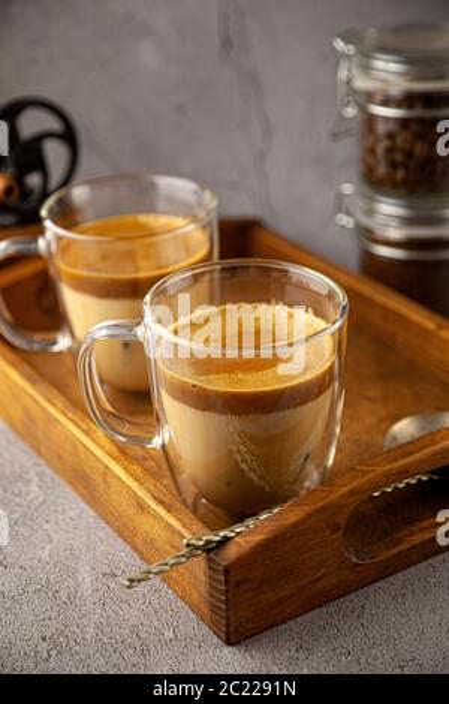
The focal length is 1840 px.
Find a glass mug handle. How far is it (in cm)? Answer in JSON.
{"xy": [96, 390], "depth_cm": 77.8}
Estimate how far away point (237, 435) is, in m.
0.736
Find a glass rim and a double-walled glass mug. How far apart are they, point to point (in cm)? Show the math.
Glass rim: at (235, 265), depth ≈ 80.0 cm
Double-walled glass mug: at (237, 379), depth ≈ 73.1 cm
Difference across the image ≈ 4.8 cm
Depth difference = 80.0 - 73.1 = 6.9 cm
Straight-line distance = sqrt(difference across the image^2 + depth difference^2) = sqrt(4.8^2 + 6.9^2) = 8.4 cm
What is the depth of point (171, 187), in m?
0.910
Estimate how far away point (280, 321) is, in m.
0.772
